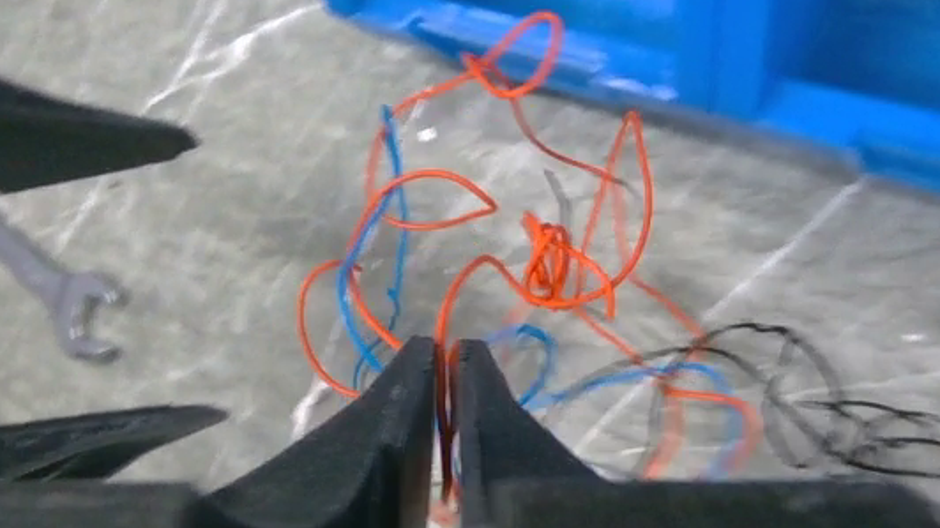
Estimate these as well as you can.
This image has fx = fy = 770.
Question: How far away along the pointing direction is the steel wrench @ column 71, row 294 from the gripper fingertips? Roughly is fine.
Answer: Roughly 17 cm

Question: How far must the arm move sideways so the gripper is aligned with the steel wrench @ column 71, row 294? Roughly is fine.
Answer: 22 cm to the left

